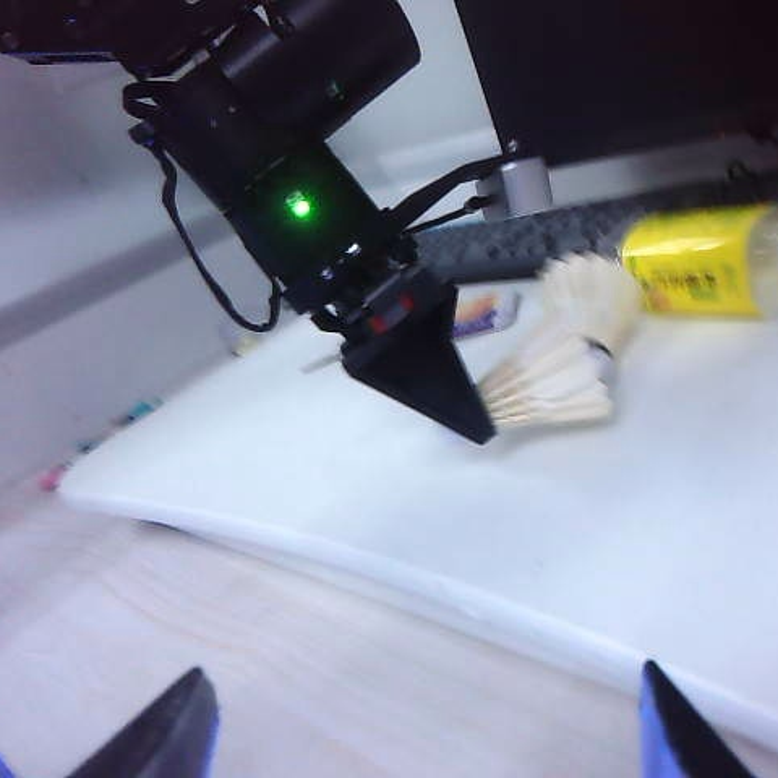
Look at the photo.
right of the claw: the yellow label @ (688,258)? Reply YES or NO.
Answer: YES
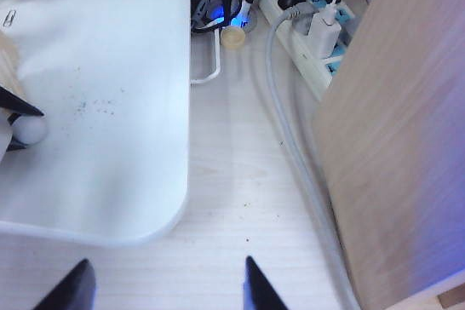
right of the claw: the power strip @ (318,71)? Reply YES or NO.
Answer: YES
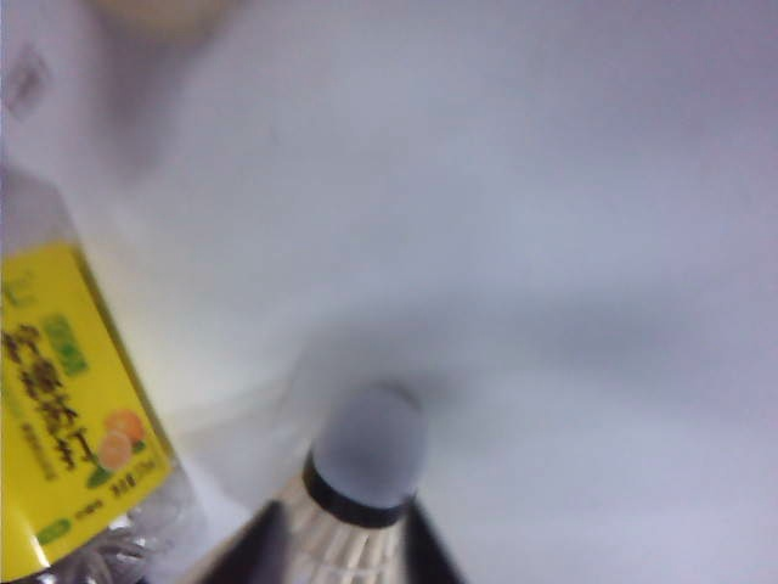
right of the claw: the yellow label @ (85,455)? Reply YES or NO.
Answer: NO
